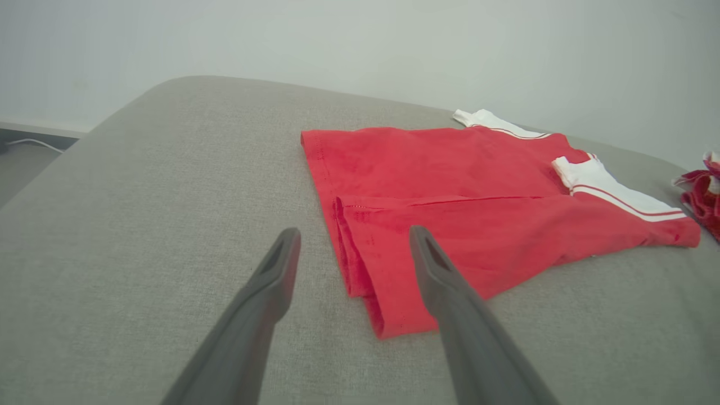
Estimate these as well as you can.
### So how far is point (318, 64) from point (116, 312) (centimeters)?
The distance is about 59.4 cm.

### Could you check which is nearer to the camera, point (116, 312) or point (318, 64)?
That would be point (116, 312).

### Find the depth of point (217, 134). Report lengths in centimeters.
Its depth is about 30.8 cm.

